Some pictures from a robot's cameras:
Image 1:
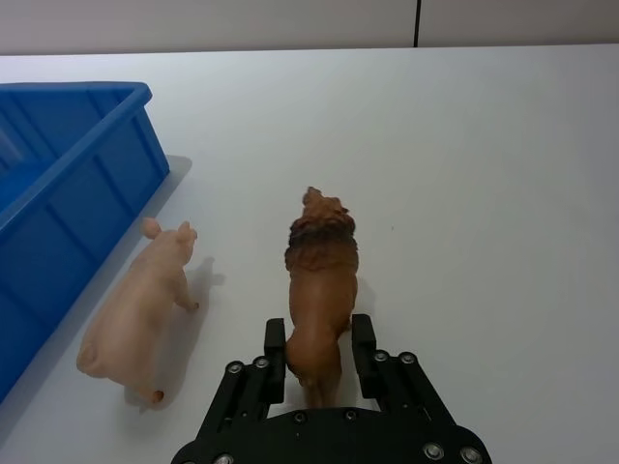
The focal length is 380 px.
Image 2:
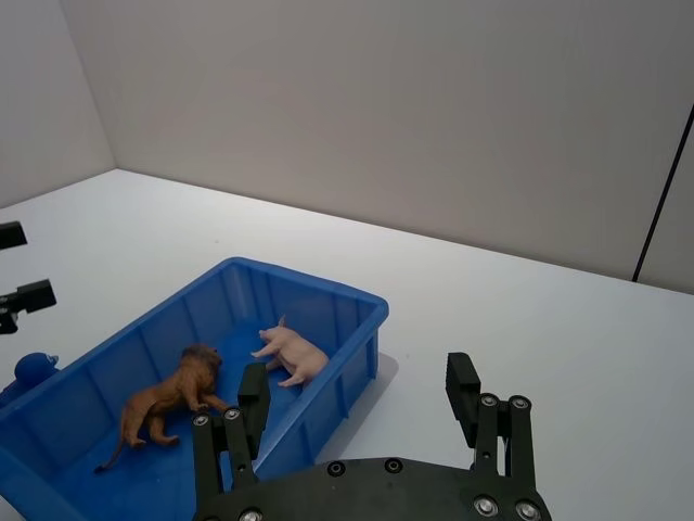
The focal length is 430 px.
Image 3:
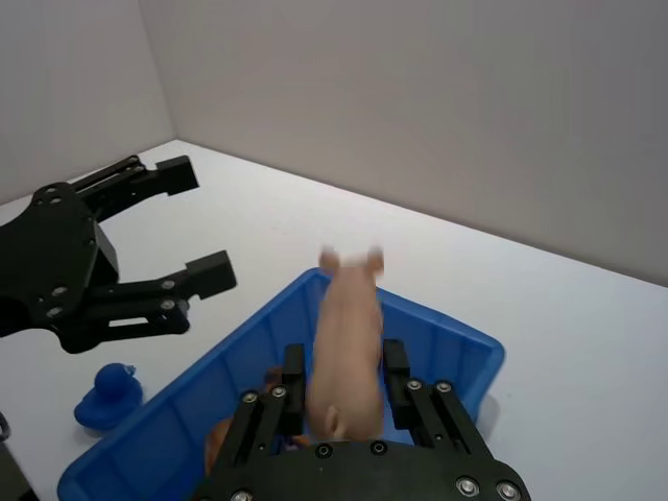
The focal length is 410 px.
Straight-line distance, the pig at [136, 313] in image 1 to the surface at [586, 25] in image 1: 0.489 meters.
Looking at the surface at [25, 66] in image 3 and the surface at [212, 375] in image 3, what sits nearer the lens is the surface at [212, 375] in image 3.
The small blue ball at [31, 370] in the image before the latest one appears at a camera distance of 0.356 meters.
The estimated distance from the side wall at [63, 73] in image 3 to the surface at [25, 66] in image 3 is 0.051 meters.
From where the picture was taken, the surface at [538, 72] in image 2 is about 0.421 meters away.
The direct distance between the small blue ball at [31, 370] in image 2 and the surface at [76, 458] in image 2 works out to 0.093 meters.
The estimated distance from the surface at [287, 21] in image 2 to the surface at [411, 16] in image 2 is 0.169 meters.
